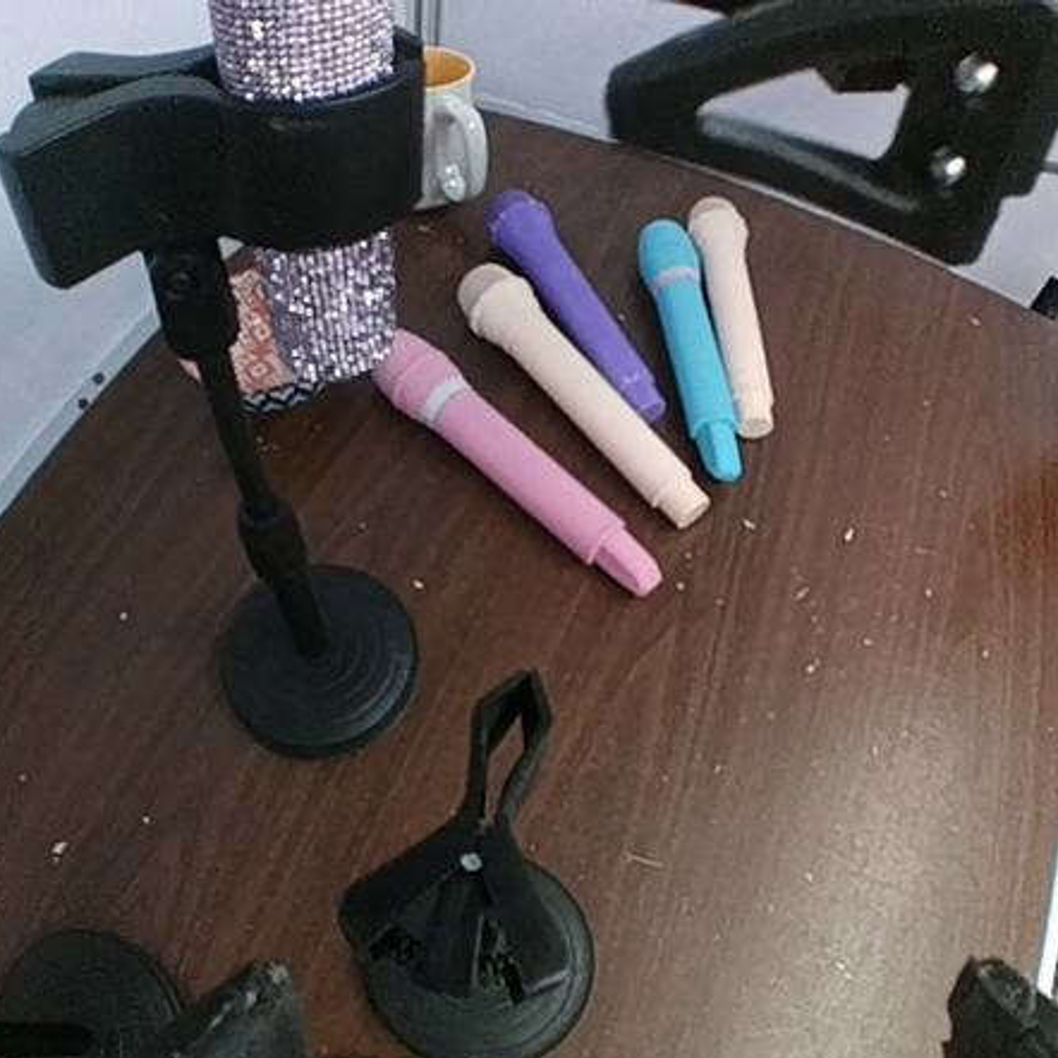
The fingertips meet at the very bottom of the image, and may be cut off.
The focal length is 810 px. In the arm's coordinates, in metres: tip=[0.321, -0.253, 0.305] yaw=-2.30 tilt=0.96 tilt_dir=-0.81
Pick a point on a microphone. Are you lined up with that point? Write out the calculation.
Microphone: at (324, 314)
Going straight down, the gripper lands at: (557, 1025)
Error right in the image ~ -0.076 m
Error up in the image ~ 0.159 m
Image right, in the arm's axes = (cos(yaw), sin(yaw)) = (cos(-2.30), sin(-2.30)) = (-0.666, -0.746)
Image up, in the arm's axes = (-sin(yaw), cos(yaw)) = (0.746, -0.666)
Move = error right * image right + error up * image up = -0.076 * (-0.666, -0.746) + 0.159 * (0.746, -0.666) = (0.169, -0.049) m
Target = tip + move = (0.321, -0.253) + (0.169, -0.049) = (0.490, -0.302) m
Distance to move = sqrt(0.169**2 + (-0.049)**2) = 0.176 m
Lined up (within 0.02 m)? 0.176 >= 0.02, so no
